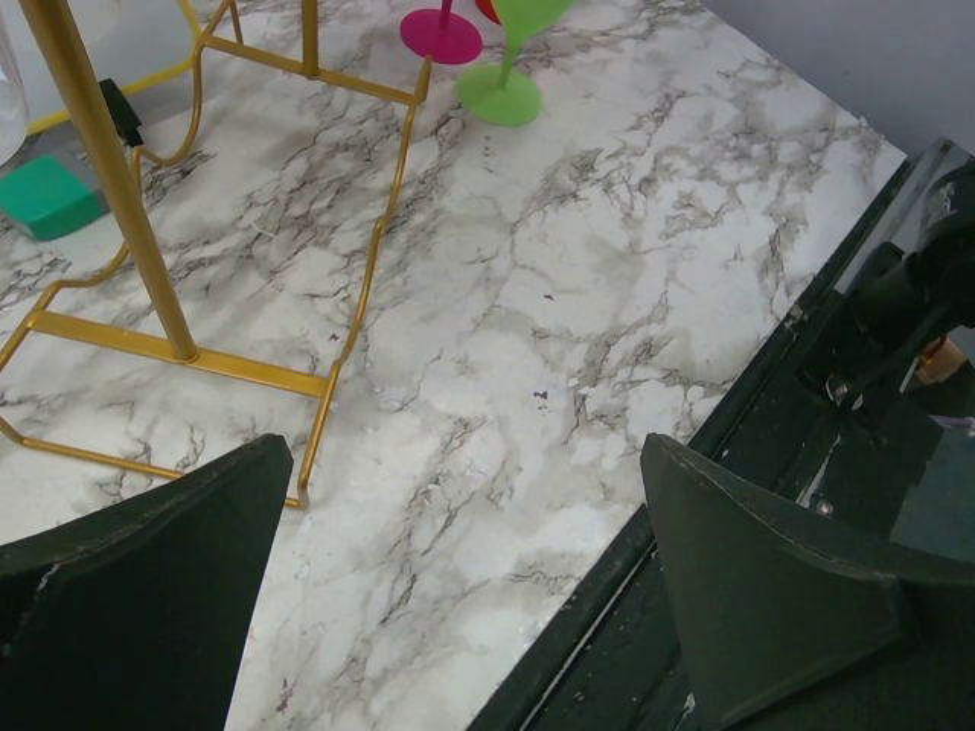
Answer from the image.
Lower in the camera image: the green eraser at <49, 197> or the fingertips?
the fingertips
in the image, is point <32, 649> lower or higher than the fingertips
lower
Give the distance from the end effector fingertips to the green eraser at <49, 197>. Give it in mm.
353 millimeters
